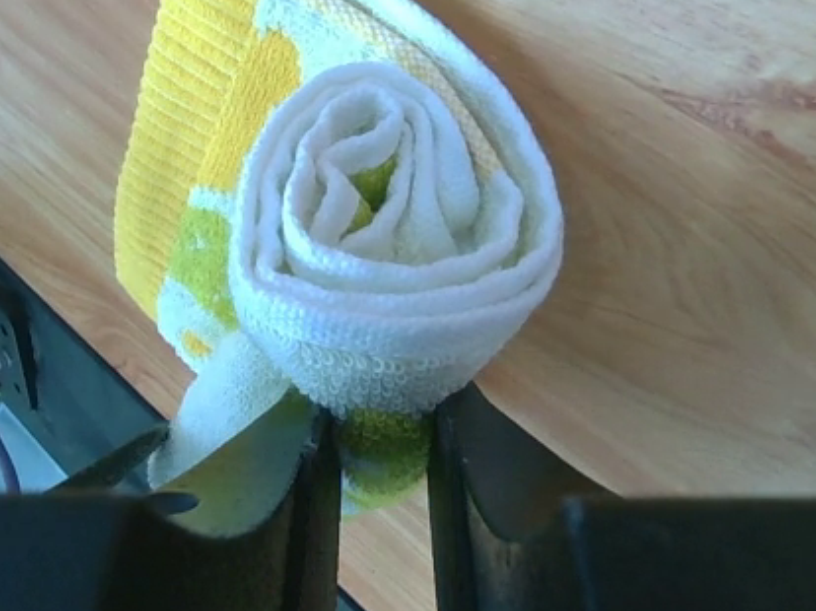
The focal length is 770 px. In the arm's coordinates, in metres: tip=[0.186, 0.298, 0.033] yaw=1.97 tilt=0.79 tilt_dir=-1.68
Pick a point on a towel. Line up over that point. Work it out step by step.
Towel: at (338, 223)
Spot straight below the gripper: (451, 319)
Offset right in the picture ≈ 0.009 m, after correcting for the viewing angle (in raw pixels, the point is left of the landing spot)
Offset up in the picture ≈ 0.040 m
Picture right, in the arm's axes = (cos(yaw), sin(yaw)) = (cos(1.97), sin(1.97)) = (-0.389, 0.921)
Picture up, in the arm's axes = (-sin(yaw), cos(yaw)) = (-0.921, -0.389)
Move = offset right × picture right + offset up × picture up = 0.009 × (-0.389, 0.921) + 0.040 × (-0.921, -0.389) = (-0.040, -0.007) m
New position = tip + move = (0.186, 0.298) + (-0.040, -0.007) = (0.146, 0.291) m
Length of the move = √((-0.040)² + (-0.007)²) = 0.041 m
Already lined up (within 0.02 m)? 0.041 ≥ 0.02, so no
